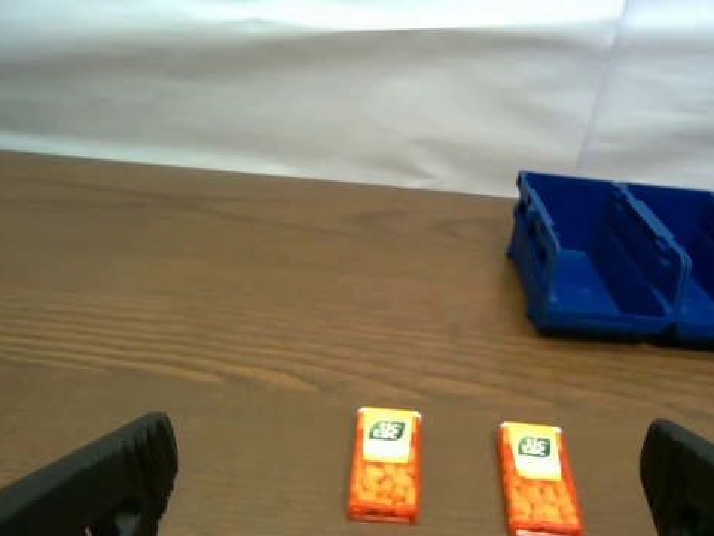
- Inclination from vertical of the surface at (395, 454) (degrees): 88 degrees
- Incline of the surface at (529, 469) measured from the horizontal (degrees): 4 degrees
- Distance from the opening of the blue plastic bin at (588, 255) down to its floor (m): 0.081 metres
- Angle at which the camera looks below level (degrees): 33 degrees
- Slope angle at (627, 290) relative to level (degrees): 89 degrees
